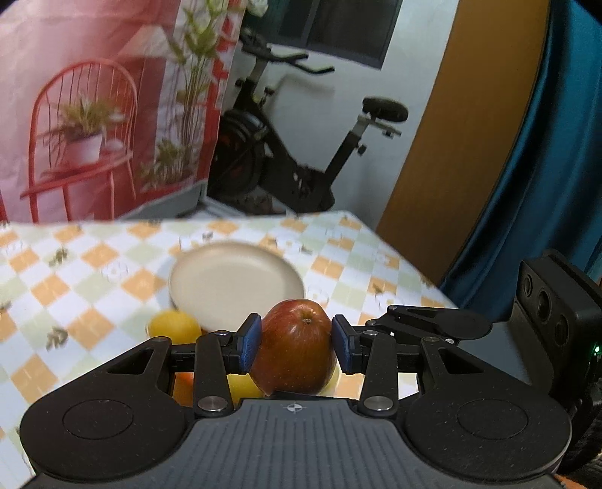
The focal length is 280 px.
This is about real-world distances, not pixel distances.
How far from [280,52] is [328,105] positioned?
1.434ft

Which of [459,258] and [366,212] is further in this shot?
[366,212]

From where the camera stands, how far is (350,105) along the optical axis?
51.60 inches

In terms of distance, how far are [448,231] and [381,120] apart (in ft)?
1.874

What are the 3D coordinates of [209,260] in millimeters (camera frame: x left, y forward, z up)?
(135, 431, -8)

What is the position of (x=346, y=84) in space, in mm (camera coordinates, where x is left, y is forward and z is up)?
(-269, 1267, 896)

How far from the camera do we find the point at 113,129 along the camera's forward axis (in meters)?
0.721

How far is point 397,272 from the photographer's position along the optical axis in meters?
0.554

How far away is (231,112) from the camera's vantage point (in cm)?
126.7

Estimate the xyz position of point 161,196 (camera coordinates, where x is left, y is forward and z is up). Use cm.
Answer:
(58.4, 112.2, 26.0)

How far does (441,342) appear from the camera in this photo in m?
0.090

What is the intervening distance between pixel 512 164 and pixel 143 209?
53.71 inches

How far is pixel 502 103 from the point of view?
0.592 m

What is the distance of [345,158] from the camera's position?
3.902 feet

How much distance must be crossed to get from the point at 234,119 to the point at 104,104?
2.401 feet

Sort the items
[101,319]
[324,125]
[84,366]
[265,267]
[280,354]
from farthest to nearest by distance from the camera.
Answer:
[324,125], [265,267], [101,319], [84,366], [280,354]

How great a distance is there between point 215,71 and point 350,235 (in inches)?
38.03

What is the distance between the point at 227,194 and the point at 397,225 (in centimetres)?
96.1

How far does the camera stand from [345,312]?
42.7cm

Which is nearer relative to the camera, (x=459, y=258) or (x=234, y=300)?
(x=234, y=300)

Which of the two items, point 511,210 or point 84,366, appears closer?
point 84,366

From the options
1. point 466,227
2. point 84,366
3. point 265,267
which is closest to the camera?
point 84,366

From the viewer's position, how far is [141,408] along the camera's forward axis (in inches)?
2.09
